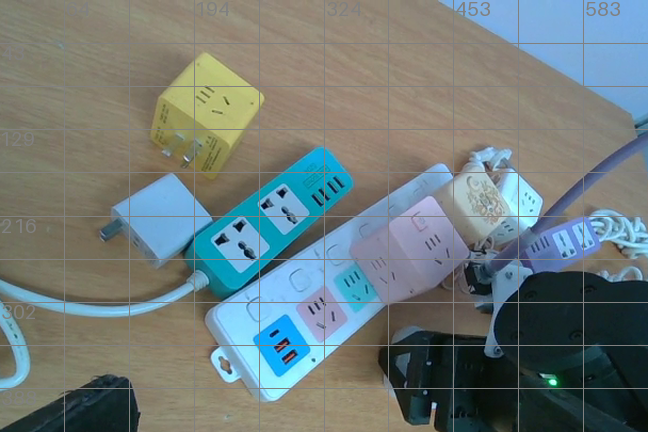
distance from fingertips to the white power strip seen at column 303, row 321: 22 centimetres.
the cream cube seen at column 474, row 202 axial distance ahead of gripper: 27 centimetres.
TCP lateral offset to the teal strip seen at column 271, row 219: Left by 4 centimetres.
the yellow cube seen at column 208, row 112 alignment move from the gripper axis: Left by 8 centimetres, then up by 3 centimetres.
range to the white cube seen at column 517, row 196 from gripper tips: 42 centimetres.
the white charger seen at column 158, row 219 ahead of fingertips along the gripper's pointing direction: 20 centimetres.
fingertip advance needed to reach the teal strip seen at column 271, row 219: 24 centimetres.
